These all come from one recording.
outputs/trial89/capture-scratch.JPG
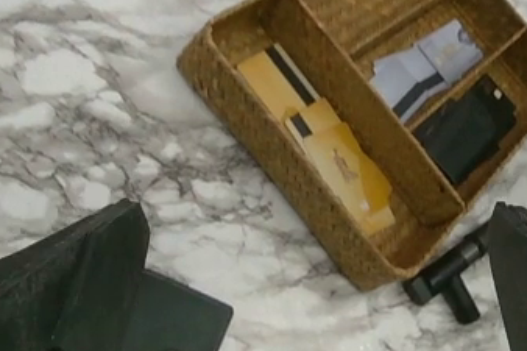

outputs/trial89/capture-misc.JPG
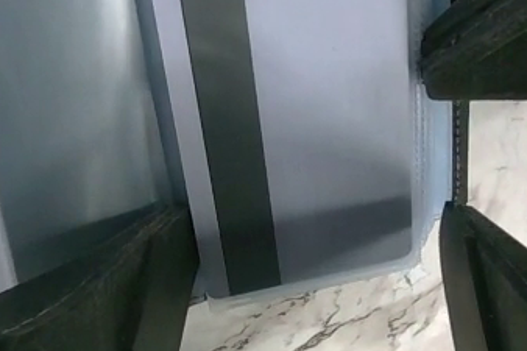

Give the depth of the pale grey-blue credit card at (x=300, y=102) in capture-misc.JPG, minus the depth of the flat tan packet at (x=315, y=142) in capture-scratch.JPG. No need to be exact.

-0.40 m

